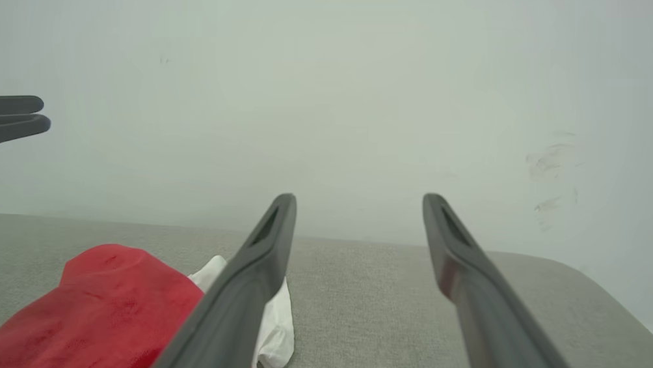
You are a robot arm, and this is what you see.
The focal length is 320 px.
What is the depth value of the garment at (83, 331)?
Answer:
21.1 centimeters
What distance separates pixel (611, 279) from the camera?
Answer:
62.6 centimeters
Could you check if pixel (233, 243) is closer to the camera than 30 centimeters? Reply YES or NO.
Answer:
NO
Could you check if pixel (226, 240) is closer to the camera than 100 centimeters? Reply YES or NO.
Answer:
YES
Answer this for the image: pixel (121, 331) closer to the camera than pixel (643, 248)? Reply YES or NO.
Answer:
YES
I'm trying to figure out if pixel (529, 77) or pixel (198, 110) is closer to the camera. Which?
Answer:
Pixel (529, 77)
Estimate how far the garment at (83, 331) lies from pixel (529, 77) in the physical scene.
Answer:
66.6 centimeters
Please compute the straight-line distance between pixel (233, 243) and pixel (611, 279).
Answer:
78.6 centimeters
